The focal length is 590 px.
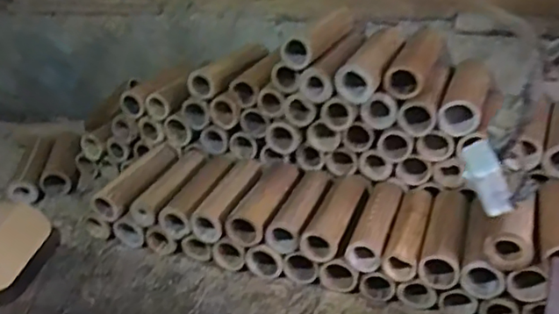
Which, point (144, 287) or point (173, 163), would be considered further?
point (173, 163)

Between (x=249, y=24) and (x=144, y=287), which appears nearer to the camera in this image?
(x=144, y=287)

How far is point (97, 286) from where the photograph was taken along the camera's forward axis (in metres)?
0.896

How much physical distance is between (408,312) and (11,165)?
2.913ft

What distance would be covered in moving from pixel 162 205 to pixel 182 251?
0.082m

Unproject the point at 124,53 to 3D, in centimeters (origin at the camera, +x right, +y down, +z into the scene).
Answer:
(-32.4, -21.4, 124.2)

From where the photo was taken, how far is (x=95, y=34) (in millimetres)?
1236

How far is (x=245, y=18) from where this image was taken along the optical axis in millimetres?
1132

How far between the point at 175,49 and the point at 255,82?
0.281 meters

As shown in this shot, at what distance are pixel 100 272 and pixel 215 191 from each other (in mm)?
227

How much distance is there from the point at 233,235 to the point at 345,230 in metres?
0.168

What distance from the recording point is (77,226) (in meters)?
1.052

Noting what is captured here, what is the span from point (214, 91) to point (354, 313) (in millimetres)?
431

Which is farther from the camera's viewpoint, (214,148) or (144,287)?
(214,148)

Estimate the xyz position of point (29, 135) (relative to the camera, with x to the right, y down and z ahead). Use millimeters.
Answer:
(-535, -45, 1256)

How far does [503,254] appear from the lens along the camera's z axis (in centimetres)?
72.7

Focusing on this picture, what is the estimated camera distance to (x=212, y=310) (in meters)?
0.833

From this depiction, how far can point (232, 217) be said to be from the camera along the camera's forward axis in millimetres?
863

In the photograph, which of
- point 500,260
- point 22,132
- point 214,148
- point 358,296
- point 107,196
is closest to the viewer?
point 500,260

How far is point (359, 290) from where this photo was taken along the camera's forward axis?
843 millimetres

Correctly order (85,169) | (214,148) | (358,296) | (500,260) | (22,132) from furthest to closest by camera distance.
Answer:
(22,132) > (85,169) > (214,148) > (358,296) > (500,260)

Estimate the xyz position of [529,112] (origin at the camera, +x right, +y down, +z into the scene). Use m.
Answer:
(0.177, -0.031, 0.428)

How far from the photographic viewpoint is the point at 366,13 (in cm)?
105.3
